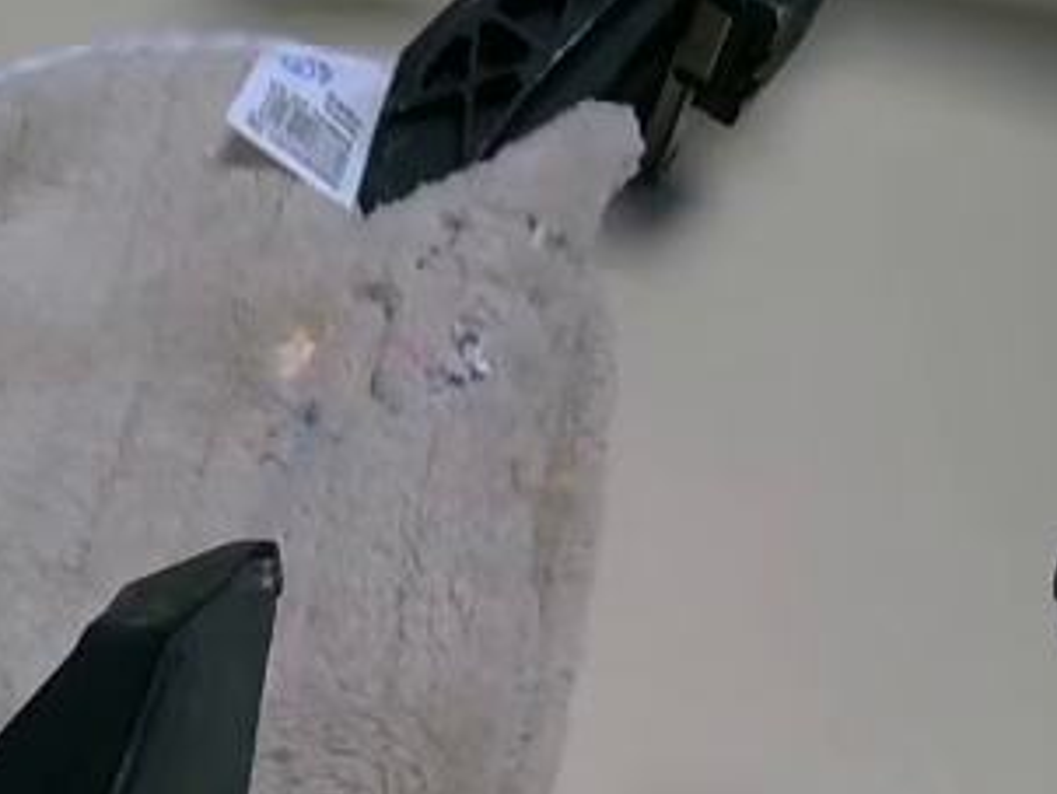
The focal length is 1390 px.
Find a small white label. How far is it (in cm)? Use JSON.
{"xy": [309, 103], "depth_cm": 23.6}
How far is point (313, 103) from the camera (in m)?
0.237
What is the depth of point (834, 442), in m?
0.261
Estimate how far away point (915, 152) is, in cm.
32.8
